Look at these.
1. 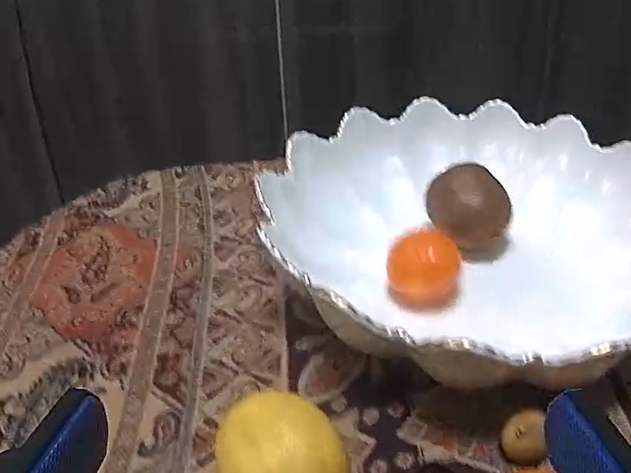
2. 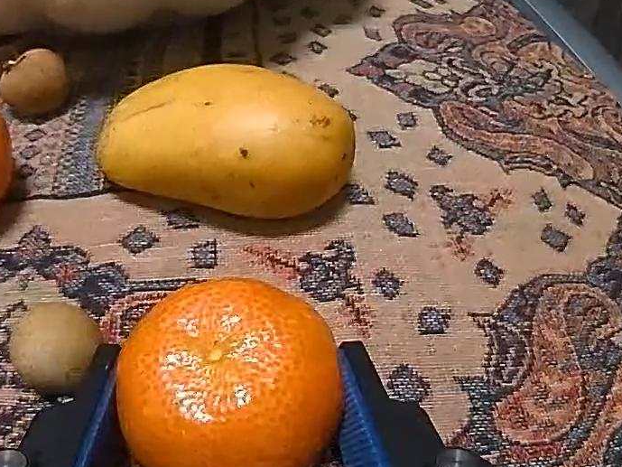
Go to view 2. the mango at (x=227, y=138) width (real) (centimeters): 4
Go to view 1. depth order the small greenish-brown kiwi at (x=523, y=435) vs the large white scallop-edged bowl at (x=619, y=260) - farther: large white scallop-edged bowl
